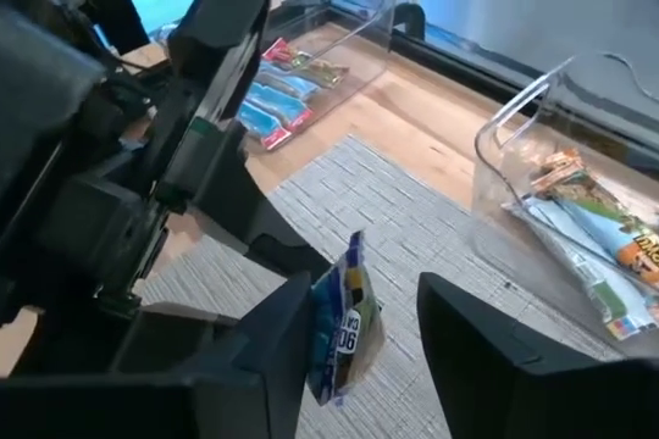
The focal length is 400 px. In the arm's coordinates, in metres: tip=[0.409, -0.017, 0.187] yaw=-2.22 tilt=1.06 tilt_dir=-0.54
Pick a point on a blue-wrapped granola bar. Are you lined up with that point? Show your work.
Blue-wrapped granola bar: at (342, 320)
Going straight down, the gripper lands at: (365, 287)
Error right in the picture: about -0.005 m
Error up in the picture: about -0.014 m
Picture right, in the arm's axes = (cos(yaw), sin(yaw)) = (cos(-2.22), sin(-2.22)) = (-0.605, -0.797)
Picture up, in the arm's axes = (-sin(yaw), cos(yaw)) = (0.797, -0.605)
Move = error right * picture right + error up * picture up = -0.005 * (-0.605, -0.797) + (-0.014) * (0.797, -0.605) = (-0.008, 0.012) m
New position = tip + move = (0.409, -0.017) + (-0.008, 0.012) = (0.401, -0.005) m
Distance to move = sqrt((-0.008)^2 + 0.012^2) = 0.014 m
Lined up (within 0.02 m)? 0.014 < 0.02, so yes
